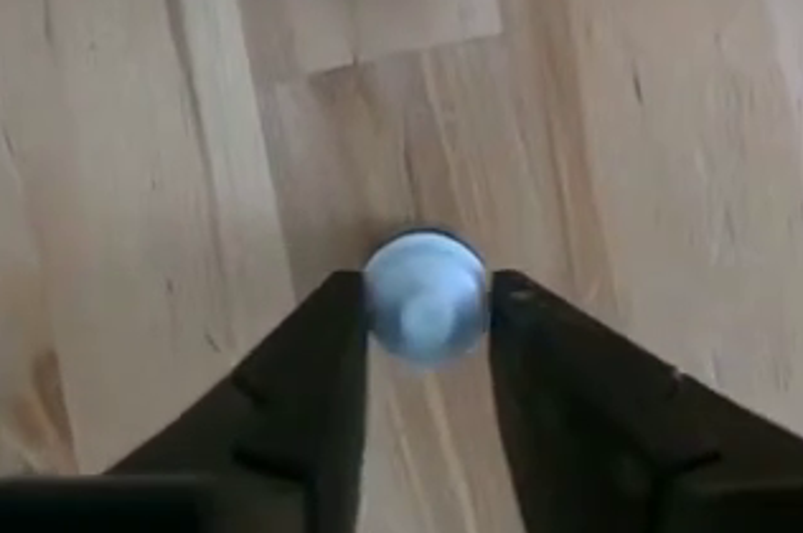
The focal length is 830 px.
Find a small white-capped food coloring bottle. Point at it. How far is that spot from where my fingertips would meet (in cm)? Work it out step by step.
Where the fingertips would meet: pixel (435, 302), depth ~ 10.9 cm
Small white-capped food coloring bottle: pixel (423, 293), depth ~ 10.2 cm
Ahead = object depth - fingertip depth = 10.2 - 10.9 = -0.7 cm
Right of the fingertips ~ -0.2 cm
Down from the fingertips ~ -0.2 cm
Total distance = sqrt(ahead**2 + right**2 + down**2) = sqrt((-0.7)**2 + (-0.2)**2 + (-0.2)**2) = 0.8 cm
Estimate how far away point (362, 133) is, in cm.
14.4
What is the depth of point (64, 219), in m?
0.148
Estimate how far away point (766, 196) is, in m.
0.140
